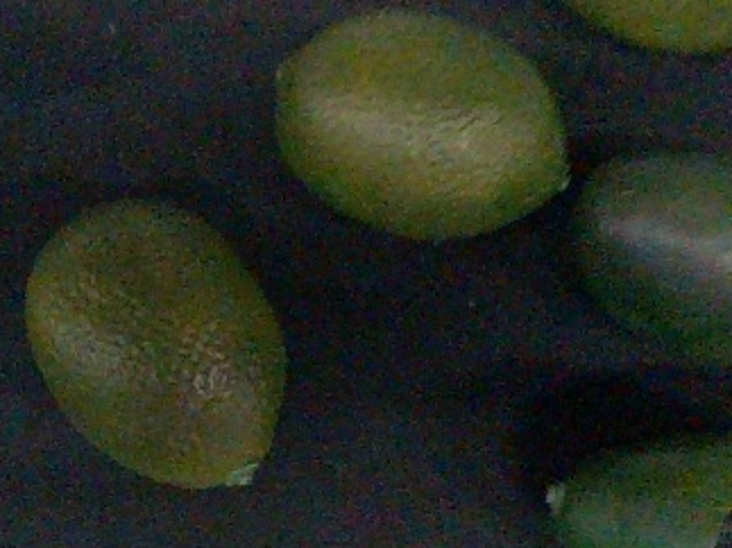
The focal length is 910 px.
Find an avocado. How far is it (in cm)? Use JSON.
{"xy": [155, 343], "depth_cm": 22.6}
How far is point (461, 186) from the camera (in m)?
0.247
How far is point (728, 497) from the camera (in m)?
0.206
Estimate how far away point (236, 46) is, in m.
0.311
